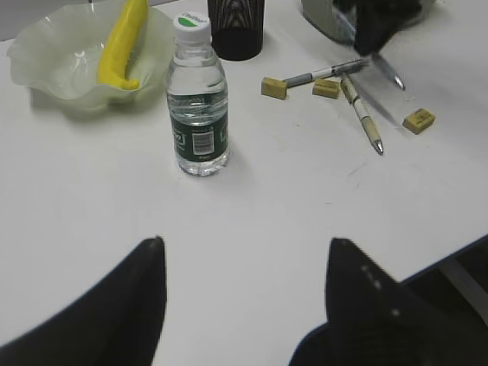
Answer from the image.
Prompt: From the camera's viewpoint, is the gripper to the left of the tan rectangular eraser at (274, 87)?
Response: Yes

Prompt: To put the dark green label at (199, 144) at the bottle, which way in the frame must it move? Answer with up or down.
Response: Up

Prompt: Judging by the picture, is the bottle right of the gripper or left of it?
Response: Left

